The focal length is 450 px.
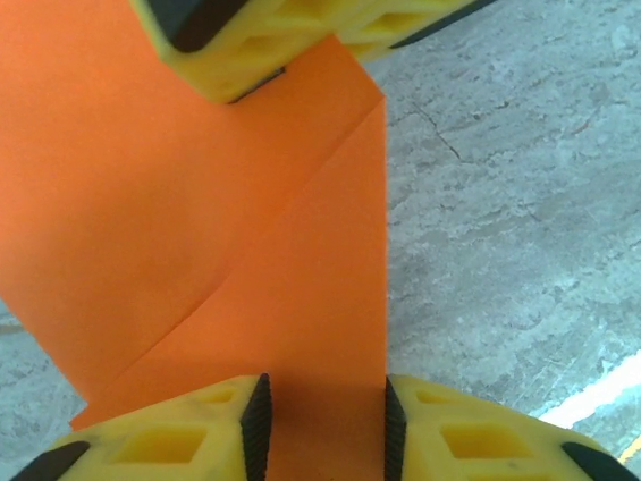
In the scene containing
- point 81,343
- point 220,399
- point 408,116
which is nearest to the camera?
point 220,399

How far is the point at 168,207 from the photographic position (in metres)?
0.093

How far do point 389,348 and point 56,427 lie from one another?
0.096 metres

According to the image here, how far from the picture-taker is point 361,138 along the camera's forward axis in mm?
82

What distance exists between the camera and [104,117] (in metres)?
0.093

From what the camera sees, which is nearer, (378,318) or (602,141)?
(378,318)

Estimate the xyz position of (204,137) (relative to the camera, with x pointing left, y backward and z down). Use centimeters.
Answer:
(2.3, -8.8, -2.0)

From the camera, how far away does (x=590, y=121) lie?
11.8 centimetres

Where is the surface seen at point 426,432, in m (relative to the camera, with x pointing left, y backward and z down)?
(-0.016, -0.066, 0.028)

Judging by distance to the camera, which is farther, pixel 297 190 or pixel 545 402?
pixel 545 402

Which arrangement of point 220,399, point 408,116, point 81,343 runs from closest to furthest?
point 220,399 → point 81,343 → point 408,116

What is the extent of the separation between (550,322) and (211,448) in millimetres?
90

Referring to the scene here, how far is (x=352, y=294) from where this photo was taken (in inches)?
3.41

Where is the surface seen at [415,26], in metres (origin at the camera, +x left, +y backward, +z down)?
(-0.015, -0.071, -0.035)

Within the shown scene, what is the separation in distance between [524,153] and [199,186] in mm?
85

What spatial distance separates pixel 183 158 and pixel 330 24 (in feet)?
0.140

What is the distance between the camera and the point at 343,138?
8.2 cm

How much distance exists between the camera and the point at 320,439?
94 mm

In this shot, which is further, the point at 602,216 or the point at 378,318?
the point at 602,216

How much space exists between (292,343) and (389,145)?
0.204 feet

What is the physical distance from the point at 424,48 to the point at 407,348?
0.084 metres

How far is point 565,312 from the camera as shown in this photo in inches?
4.45

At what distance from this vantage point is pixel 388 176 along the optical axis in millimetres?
122
